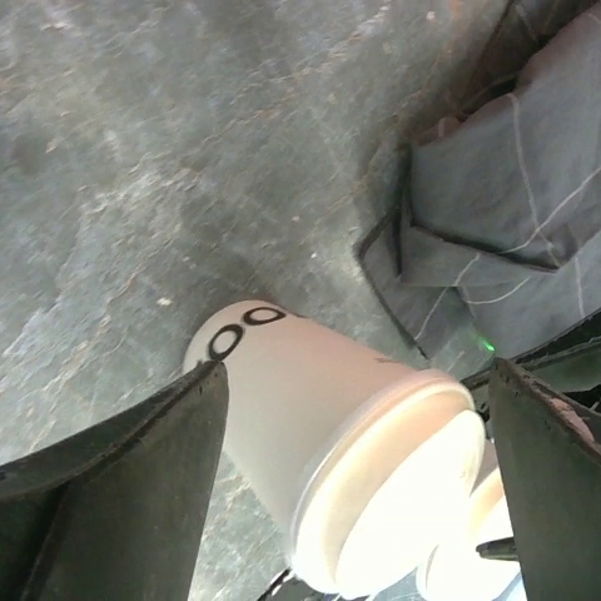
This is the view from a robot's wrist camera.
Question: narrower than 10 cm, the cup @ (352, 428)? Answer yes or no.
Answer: Yes

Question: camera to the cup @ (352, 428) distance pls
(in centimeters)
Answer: About 17.1 cm from the camera.

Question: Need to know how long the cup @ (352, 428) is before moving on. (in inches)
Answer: Roughly 4.7 in.

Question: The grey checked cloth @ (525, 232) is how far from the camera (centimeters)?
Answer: Roughly 31.1 cm.

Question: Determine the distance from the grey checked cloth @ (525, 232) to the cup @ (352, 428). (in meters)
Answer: 0.188 m

